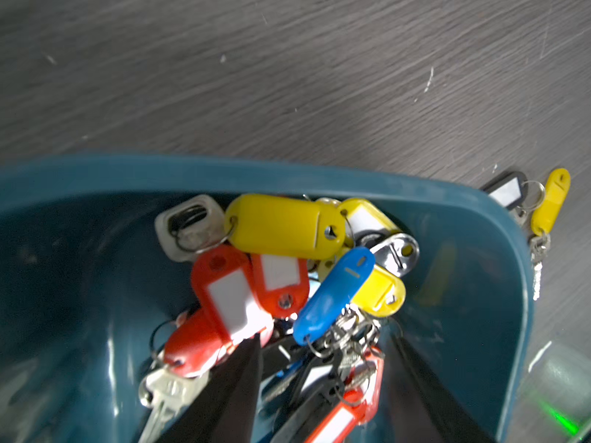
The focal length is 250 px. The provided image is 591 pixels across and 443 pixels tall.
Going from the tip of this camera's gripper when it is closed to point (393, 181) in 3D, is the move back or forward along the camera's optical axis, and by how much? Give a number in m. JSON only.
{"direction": "back", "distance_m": 0.043}

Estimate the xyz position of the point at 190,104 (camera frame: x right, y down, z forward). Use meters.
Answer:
(-0.040, -0.043, 0.099)

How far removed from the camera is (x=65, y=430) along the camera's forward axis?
9.9 cm

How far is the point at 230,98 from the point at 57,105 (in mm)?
56

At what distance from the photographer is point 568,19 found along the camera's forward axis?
0.138 meters

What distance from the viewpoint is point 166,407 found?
117mm

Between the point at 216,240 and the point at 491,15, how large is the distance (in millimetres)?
180

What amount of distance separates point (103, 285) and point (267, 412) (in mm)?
92

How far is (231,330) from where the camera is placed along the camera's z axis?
92 millimetres

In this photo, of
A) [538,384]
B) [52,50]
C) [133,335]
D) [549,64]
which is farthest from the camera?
[538,384]

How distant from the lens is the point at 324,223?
9.0cm

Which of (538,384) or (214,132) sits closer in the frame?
(214,132)

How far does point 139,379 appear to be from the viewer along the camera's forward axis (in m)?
0.115

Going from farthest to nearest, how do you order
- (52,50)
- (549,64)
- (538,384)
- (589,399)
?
(589,399) → (538,384) → (549,64) → (52,50)

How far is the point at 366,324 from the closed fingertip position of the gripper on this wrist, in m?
0.048

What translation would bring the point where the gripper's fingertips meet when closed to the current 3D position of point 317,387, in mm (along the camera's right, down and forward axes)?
(3, 32, 33)

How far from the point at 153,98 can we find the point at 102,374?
10.4 cm

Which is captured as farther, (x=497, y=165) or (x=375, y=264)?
(x=497, y=165)

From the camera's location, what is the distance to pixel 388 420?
0.150m

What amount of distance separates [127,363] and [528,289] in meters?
0.154

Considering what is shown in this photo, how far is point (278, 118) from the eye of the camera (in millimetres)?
108

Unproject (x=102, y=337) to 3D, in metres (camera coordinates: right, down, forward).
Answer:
(-0.075, 0.043, 0.107)

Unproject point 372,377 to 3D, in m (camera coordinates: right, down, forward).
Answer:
(0.046, 0.084, 0.142)

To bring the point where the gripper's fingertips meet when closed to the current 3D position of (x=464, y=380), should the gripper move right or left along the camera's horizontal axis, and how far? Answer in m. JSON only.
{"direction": "right", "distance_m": 0.063}

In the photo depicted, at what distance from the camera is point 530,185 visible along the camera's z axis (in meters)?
0.158

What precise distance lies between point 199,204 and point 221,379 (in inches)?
2.15

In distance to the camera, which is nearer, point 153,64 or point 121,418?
point 153,64
